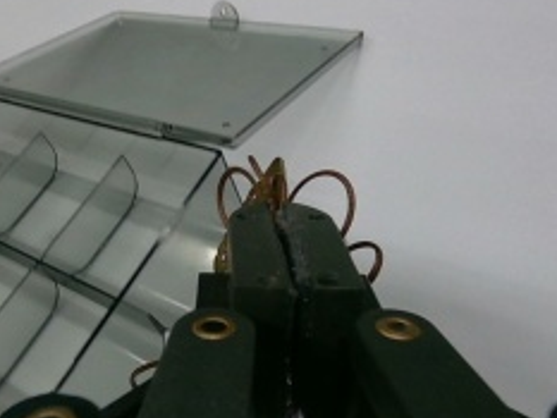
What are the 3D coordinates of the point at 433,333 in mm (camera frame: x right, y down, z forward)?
(20, 16, 71)

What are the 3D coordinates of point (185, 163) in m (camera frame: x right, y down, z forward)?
(-0.037, -0.018, 0.204)

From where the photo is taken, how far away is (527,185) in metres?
0.206

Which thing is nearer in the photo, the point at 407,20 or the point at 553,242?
the point at 553,242

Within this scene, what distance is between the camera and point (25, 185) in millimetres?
254

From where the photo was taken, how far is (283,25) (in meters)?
0.306

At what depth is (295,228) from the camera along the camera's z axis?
96 millimetres

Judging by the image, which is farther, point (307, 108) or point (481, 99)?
point (307, 108)

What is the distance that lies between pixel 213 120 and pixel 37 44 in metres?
0.233

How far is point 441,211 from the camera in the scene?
207mm

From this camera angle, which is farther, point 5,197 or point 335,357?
point 5,197

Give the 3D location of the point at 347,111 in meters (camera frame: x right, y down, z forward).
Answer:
(0.032, -0.047, 0.251)

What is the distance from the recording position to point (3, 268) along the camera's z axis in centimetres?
23.6

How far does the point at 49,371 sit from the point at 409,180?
0.165 m

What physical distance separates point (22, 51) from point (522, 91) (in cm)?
32.2

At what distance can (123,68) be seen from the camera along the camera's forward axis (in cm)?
27.4

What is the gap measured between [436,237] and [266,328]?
137 mm

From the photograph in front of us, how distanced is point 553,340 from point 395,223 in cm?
6.6

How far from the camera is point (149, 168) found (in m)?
0.224

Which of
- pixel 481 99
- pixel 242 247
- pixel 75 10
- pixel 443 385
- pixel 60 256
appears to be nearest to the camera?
pixel 443 385

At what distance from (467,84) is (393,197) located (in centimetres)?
7.0

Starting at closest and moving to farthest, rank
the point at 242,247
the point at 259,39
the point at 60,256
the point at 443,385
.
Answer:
the point at 443,385 → the point at 242,247 → the point at 60,256 → the point at 259,39

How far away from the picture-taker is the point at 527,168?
21.0 cm
